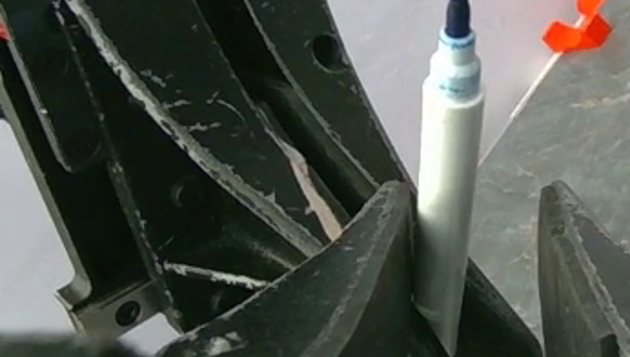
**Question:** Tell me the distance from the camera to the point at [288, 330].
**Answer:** 8.4 centimeters

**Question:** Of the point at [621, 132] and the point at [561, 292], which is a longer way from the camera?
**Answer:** the point at [621, 132]

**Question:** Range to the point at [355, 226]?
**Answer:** 12.0 centimeters

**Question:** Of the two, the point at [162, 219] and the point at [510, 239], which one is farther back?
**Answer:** the point at [510, 239]

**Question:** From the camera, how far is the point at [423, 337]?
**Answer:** 14.4 centimeters

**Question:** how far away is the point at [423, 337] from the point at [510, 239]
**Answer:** 52.3 centimeters

